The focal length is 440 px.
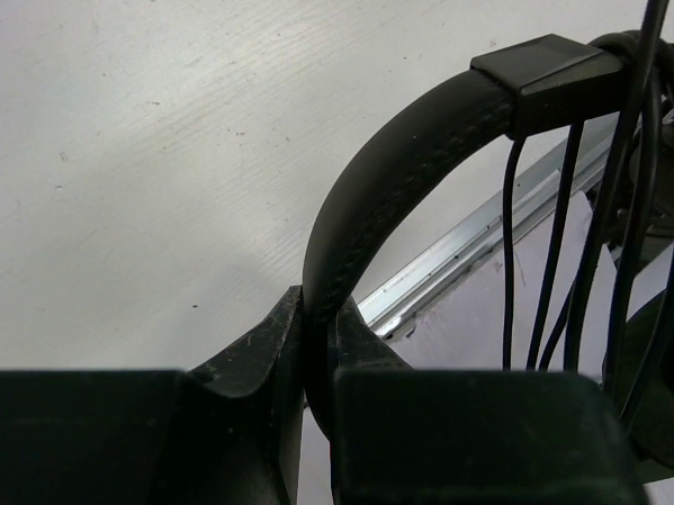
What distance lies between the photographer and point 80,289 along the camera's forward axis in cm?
28.8

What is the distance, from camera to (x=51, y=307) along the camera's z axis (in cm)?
28.4

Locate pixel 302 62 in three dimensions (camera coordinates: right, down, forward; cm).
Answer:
(-2.5, -13.6, 31.4)

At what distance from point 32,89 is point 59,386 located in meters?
0.306

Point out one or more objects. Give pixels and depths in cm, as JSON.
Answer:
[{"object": "padded headband", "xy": [402, 167], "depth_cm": 9.4}]

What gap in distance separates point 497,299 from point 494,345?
4.2cm

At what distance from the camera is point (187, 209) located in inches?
11.93

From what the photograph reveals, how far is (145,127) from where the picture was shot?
0.288 metres

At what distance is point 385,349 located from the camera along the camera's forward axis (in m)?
0.091

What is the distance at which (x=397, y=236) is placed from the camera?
0.355m

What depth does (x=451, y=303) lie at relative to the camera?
1.229 ft

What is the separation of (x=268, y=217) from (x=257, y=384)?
0.846ft

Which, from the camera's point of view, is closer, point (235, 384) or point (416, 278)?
point (235, 384)

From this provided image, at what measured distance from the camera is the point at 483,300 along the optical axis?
0.384 meters

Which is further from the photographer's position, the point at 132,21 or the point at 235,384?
the point at 132,21

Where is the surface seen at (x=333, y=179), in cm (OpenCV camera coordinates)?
(-0.2, -5.5, 33.2)

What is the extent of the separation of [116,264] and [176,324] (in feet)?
0.187

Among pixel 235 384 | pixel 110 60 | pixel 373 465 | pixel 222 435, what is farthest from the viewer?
pixel 110 60
